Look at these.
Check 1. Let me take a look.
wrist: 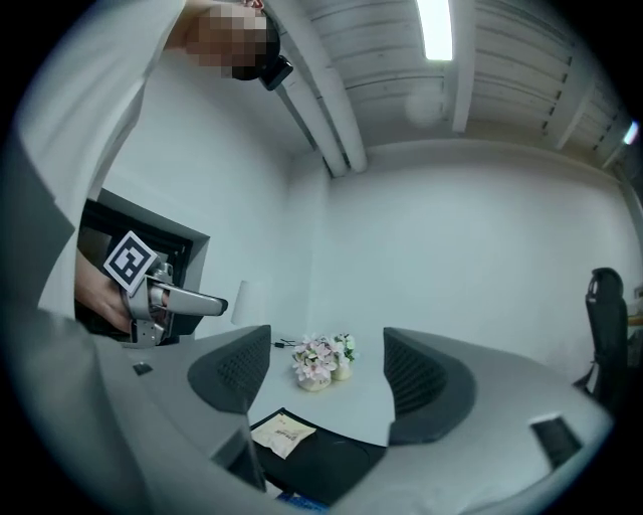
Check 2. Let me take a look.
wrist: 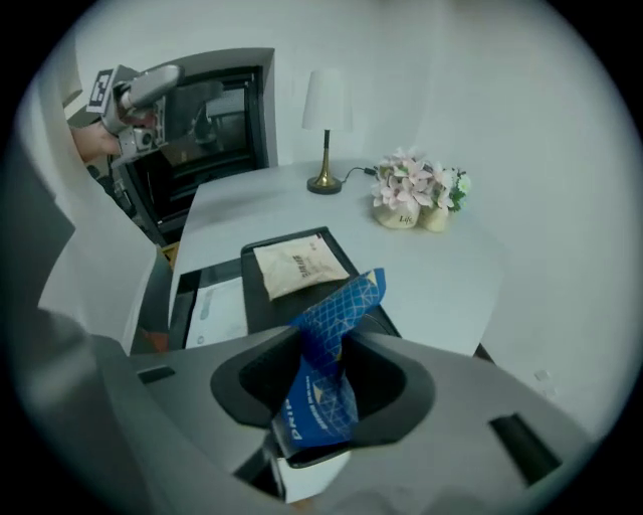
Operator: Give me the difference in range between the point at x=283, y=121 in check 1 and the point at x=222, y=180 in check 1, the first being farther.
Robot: 29.3 centimetres
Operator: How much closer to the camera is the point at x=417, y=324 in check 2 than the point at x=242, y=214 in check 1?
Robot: 75.4 centimetres
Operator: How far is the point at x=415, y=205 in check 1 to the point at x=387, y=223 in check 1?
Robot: 27.1 centimetres
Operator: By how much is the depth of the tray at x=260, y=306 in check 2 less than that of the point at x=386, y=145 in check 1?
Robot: 104.8 centimetres
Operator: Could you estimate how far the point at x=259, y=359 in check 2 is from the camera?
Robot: 6.1 centimetres
